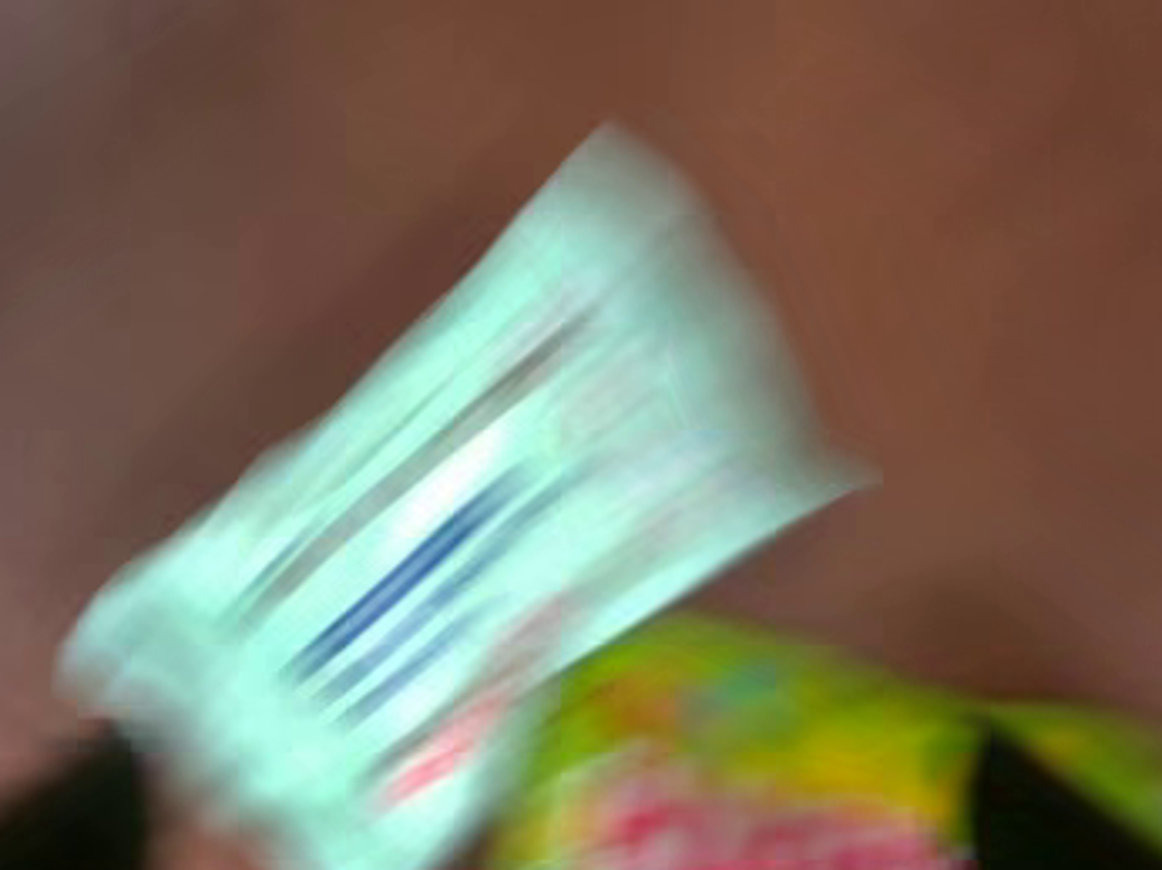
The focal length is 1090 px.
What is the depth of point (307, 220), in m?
0.23
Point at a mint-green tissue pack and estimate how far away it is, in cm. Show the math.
Location: (565, 455)
Opposite edges: (198, 798), (743, 289)
Apparent size = √((743 − 198)² + (798 − 289)²) = 746 px
Physical size ≈ 16.2 cm
Depth = focal length × physical size / apparent size = 1090 × 16.2 / 746 = 23.7 cm
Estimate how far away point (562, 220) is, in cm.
24.4
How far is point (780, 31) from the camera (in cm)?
26.2
